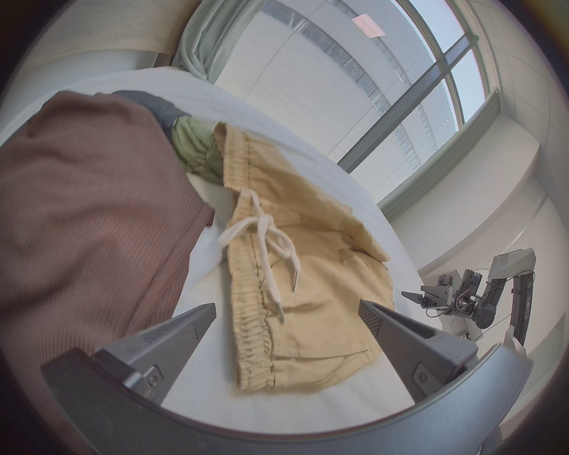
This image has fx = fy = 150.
Query: Checking: how far is point (341, 360) from my camera right now? (in cm) Answer in JSON.
Result: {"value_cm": 14}
Query: Determine whether point (187, 292) is positioned at a distance of less than 20 centimeters from the camera. Answer in JSON.
Result: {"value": true}
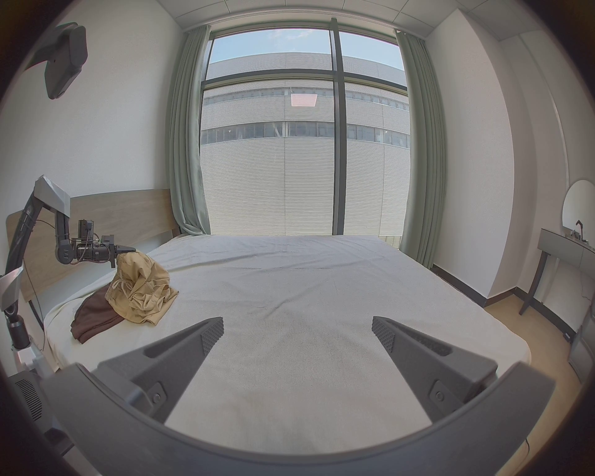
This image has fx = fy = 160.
Query: Checking: how far is point (282, 152) from my camera right now? (in cm) Answer in JSON.
Result: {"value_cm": 141}
Query: Determine whether point (372, 165) is positioned at a distance of less than 200 centimeters from the camera. Answer in JSON.
Result: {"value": true}
